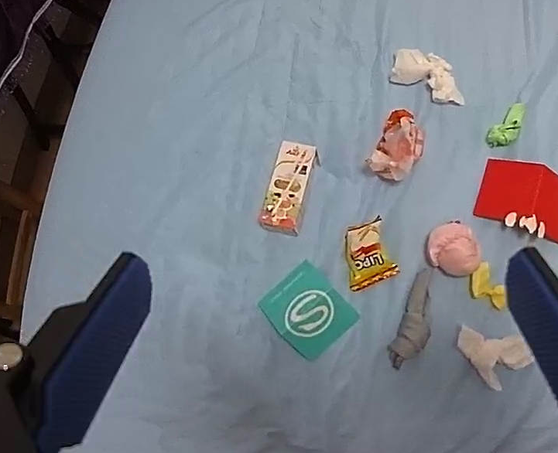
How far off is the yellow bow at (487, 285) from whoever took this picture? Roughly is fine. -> 0.57 meters
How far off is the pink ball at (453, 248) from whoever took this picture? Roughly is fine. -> 0.55 meters
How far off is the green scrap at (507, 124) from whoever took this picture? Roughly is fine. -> 0.60 meters
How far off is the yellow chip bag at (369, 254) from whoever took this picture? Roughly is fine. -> 0.59 meters
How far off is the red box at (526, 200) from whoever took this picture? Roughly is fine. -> 0.56 meters
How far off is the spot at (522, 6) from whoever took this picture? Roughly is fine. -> 0.66 meters
